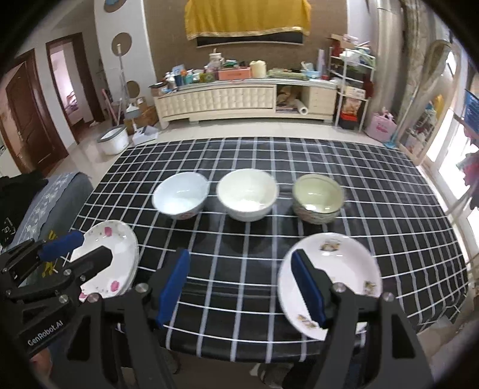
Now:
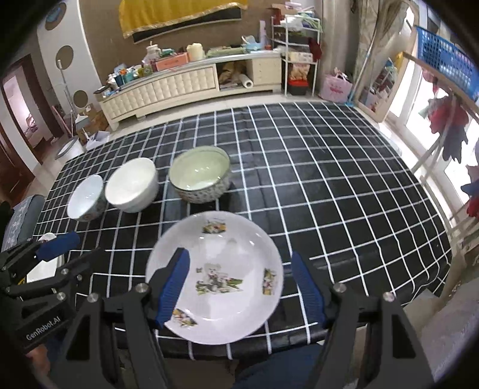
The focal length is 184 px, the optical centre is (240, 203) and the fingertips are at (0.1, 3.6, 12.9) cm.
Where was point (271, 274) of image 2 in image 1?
[371, 285]
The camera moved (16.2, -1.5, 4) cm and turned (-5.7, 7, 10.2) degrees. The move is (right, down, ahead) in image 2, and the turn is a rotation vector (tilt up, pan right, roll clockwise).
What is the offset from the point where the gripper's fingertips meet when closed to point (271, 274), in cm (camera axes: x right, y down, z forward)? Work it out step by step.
Match in image 1: (371, 285)
Lens distortion: too large to triangulate
Depth by eye ≈ 21.0 cm
Right of the camera ≈ 3.8 cm
Down from the camera ≈ 8.7 cm
Offset = (right, down, depth) - fingertips = (3.8, 8.7, 21.0) - (0.1, 3.6, 12.9) = (3.7, 5.1, 8.1) cm
Would the fingertips close on that exact spot? no
